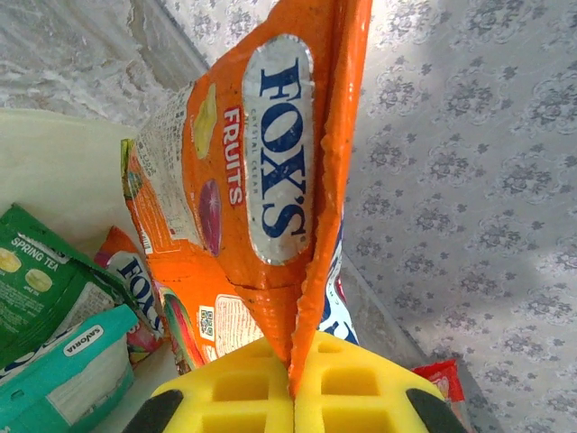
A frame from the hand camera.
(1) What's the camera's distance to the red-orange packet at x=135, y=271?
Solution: 324mm
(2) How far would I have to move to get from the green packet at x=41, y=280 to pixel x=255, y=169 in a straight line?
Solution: 239mm
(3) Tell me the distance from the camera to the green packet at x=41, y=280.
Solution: 237mm
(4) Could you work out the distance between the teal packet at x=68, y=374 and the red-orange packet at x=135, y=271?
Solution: 126mm
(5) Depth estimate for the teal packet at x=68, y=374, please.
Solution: 207mm
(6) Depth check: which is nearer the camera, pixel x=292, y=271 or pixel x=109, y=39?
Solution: pixel x=292, y=271
